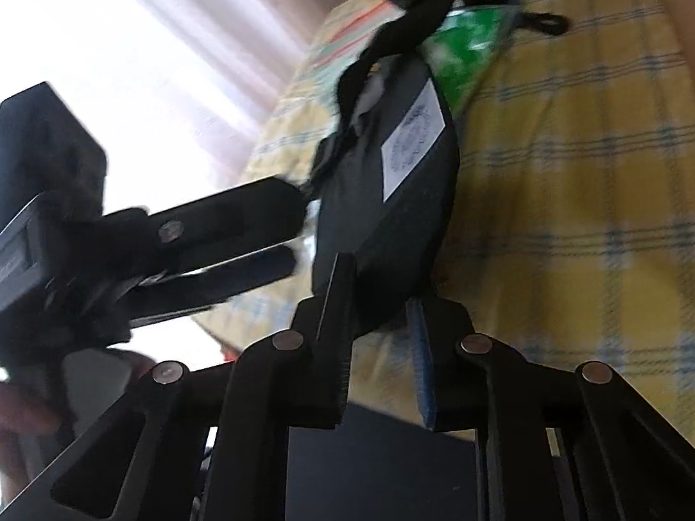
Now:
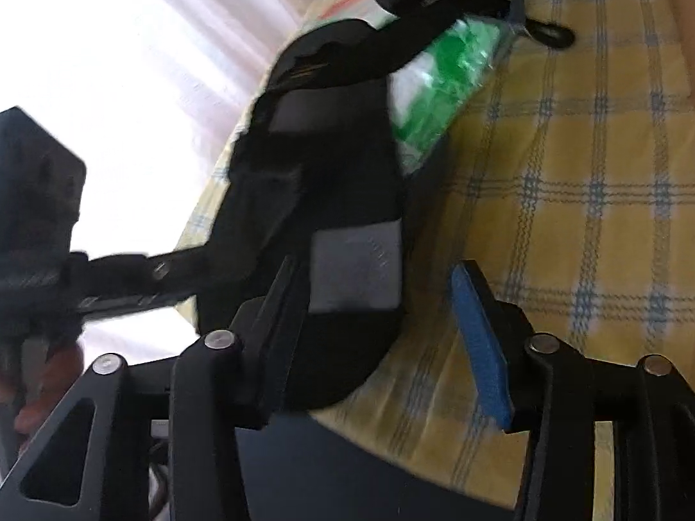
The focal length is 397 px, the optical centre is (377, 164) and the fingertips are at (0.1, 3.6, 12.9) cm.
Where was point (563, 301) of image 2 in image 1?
[593, 243]
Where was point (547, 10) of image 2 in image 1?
[542, 4]
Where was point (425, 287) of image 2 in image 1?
[459, 255]
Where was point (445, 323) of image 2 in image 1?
[481, 283]
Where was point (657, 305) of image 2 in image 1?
[682, 231]
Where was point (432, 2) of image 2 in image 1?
[444, 0]
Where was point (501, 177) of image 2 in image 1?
[519, 146]
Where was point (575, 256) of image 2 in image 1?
[597, 202]
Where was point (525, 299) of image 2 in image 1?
[558, 247]
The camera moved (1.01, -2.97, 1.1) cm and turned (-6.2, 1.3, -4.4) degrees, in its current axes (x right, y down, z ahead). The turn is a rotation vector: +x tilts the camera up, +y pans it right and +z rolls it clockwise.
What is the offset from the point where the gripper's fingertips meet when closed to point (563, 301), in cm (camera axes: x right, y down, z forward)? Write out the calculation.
Match in image 1: (593, 243)
Lens distortion: noticeable, but triangulation still works here
With the camera's turn undone = (593, 243) rotated by (6.2, -1.3, 4.4) degrees = (573, 214)
Shift in y = 214 - 301 = -87 px
Pixels from centre = 214 - 164 = 50 px
Depth = (focal length * move down - pixels from centre * move ahead) / shift = (397 * (-2.97) - 50 * 1.1) / (-87) = (-1179.09 - 55) / (-87) = -1234.09 / (-87) = 14.2 cm
Right of the camera: about 7.5 cm
Down from the camera: about 5.6 cm
From the fingertips = (right, down, depth) - fingertips = (7.5, 5.6, 14.2) - (0.1, 3.6, 12.9) = (7.4, 2.0, 1.3) cm
Would closing now pinch that exact spot? no
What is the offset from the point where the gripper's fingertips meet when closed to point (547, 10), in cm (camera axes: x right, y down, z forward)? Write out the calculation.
Match in image 1: (542, 4)
Lens distortion: noticeable, but triangulation still works here
With the camera's turn undone = (542, 4) rotated by (6.2, -1.3, 4.4) degrees = (553, -33)
Shift in y = -33 - 10 = -43 px
Pixels from centre = -33 - 164 = -197 px
Depth = (focal length * move down - pixels from centre * move ahead) / shift = (397 * (-2.97) - (-197) * 1.1) / (-43) = (-1179.09 - (-216.7)) / (-43) = -962.39 / (-43) = 22.4 cm
Right of the camera: about 10.9 cm
Down from the camera: about -9.9 cm
From the fingertips = (right, down, depth) - fingertips = (10.9, -9.9, 22.4) - (0.1, 3.6, 12.9) = (10.8, -13.5, 9.5) cm
Would closing now pinch that exact spot? no
